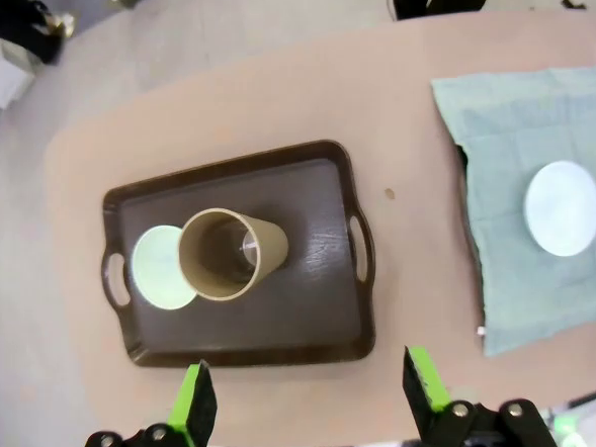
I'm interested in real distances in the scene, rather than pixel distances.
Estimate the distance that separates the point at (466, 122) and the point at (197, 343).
48.8 cm
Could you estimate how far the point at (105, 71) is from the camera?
162.3 cm
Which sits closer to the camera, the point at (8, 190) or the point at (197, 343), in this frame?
the point at (197, 343)
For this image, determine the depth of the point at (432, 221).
45.5 cm
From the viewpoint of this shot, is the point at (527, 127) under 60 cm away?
yes
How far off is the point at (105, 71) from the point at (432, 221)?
183.9 cm
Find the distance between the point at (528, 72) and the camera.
42.1 cm
